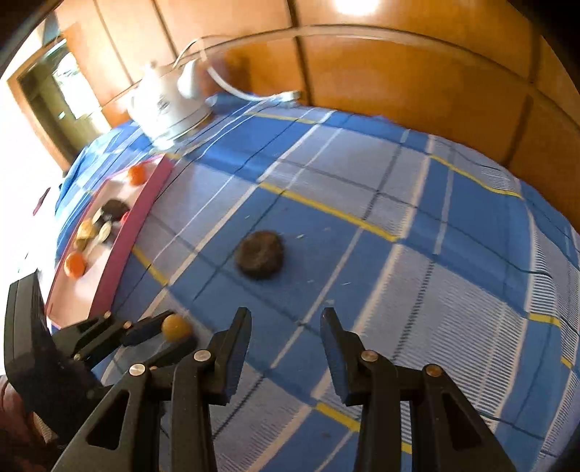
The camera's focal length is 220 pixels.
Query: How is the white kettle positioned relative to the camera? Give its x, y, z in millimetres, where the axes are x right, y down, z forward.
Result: (-215, -271, 302)
